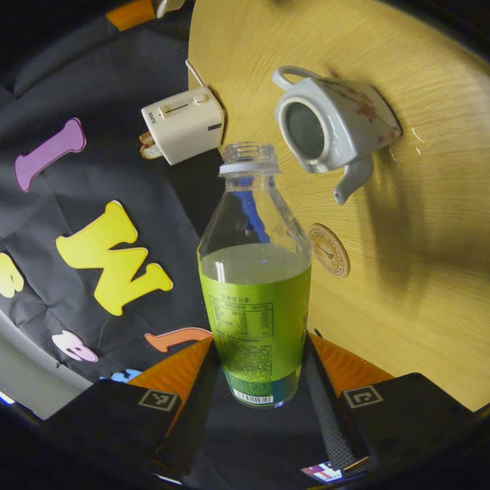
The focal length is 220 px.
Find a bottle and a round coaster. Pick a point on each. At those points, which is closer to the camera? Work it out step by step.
Bottle: pixel (253, 249), depth ≈ 9.0 cm
Round coaster: pixel (329, 249), depth ≈ 32.1 cm
Depths: 9.0 < 32.1
Closer: bottle
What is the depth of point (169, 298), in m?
0.64
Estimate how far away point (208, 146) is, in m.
0.45
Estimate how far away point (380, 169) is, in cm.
15.2
